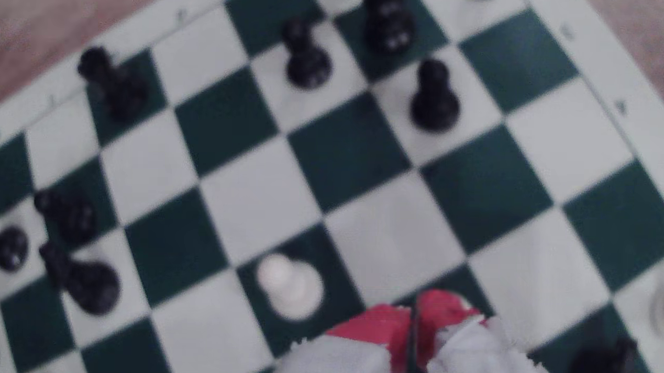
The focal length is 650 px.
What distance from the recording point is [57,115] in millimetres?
279

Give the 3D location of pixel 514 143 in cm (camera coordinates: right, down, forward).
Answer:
(6.6, -1.6, 22.7)

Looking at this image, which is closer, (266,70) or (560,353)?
(560,353)

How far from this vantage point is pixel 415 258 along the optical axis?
21.9 centimetres

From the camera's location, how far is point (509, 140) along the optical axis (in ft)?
0.748

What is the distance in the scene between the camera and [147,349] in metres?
0.227

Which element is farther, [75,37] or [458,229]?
[75,37]

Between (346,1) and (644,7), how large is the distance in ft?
0.426

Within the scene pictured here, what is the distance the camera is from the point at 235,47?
270 mm

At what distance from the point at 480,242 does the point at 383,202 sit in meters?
0.038

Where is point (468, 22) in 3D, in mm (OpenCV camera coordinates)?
(55, -67, 251)

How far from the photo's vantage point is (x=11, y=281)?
0.828 ft

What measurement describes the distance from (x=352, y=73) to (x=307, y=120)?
26 millimetres

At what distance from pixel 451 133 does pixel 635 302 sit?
0.303ft

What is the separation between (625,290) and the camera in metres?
0.199

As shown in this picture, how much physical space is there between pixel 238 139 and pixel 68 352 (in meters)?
0.113

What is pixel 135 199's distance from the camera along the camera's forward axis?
25.2 centimetres

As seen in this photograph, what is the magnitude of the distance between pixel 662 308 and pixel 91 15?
0.291m

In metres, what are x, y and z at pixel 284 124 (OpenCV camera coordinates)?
(-0.019, -0.024, 0.250)

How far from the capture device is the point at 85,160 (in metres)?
0.266

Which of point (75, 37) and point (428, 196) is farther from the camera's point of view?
point (75, 37)
